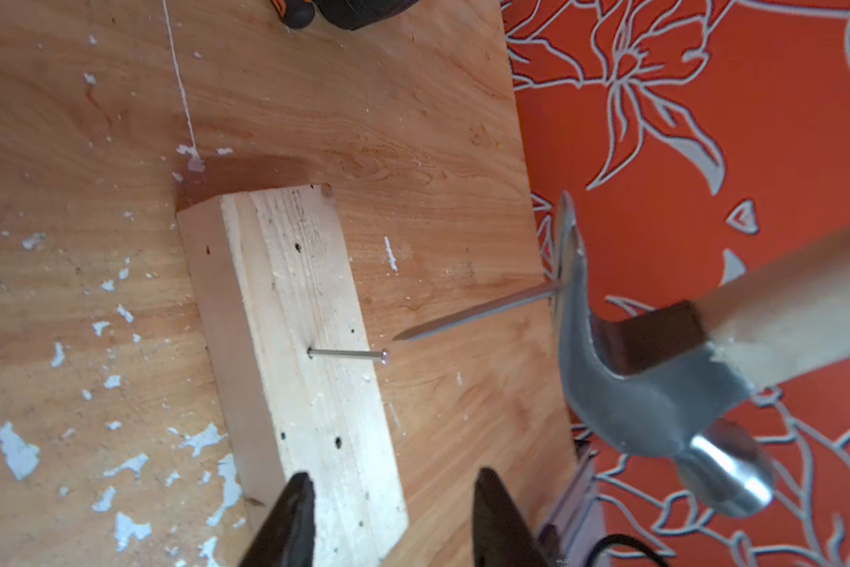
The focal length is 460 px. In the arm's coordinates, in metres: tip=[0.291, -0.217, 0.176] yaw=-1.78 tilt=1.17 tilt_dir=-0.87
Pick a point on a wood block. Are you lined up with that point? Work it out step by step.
Wood block: at (266, 253)
Going straight down, the gripper lands at: (70, 454)
Gap right in the picture ≈ 0.053 m
Gap up in the picture ≈ 0.084 m
Picture right, in the arm's axes = (cos(yaw), sin(yaw)) = (cos(-1.78), sin(-1.78)) = (-0.208, -0.978)
Picture up, in the arm's axes = (-sin(yaw), cos(yaw)) = (0.978, -0.208)
Move = gap right * picture right + gap up * picture up = 0.053 * (-0.208, -0.978) + 0.084 * (0.978, -0.208) = (0.071, -0.069) m
New position = tip + move = (0.291, -0.217) + (0.071, -0.069) = (0.362, -0.286) m
Length of the move = sqrt(0.071^2 + (-0.069)^2) = 0.099 m
Lined up (within 0.02 m)? 0.099 >= 0.02, so no
